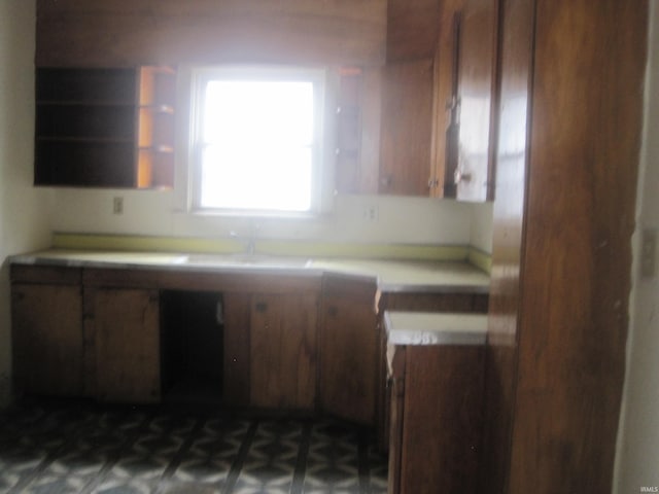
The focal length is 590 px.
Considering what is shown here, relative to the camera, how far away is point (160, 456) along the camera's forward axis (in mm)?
2719

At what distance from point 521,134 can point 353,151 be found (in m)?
1.91

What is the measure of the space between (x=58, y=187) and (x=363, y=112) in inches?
77.4

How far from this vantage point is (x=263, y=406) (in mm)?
3150

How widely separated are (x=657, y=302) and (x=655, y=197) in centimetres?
24

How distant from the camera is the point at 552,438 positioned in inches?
57.1

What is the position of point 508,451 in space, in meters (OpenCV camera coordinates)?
(0.45, 0.51, 1.48)

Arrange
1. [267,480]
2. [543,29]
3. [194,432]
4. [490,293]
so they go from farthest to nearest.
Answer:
[194,432] > [267,480] > [490,293] > [543,29]

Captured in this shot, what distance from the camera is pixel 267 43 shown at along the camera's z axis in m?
3.26

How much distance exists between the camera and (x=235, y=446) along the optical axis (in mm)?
2848

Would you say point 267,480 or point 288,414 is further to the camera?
point 288,414

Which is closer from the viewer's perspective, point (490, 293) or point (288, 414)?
point (490, 293)

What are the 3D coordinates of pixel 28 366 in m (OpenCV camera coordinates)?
(-1.67, 0.67, 3.28)

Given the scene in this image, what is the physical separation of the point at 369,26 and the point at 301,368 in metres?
1.87

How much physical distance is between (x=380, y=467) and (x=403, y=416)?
1.02 meters

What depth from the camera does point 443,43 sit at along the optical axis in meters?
2.77

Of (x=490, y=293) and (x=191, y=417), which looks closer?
(x=490, y=293)

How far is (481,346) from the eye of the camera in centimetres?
174

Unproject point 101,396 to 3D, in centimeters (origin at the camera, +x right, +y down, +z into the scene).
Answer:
(-125, 82, 324)

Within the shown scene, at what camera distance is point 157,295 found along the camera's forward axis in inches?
125

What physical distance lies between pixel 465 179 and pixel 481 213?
107 centimetres

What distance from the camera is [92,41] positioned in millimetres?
3332

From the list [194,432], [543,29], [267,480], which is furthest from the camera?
[194,432]
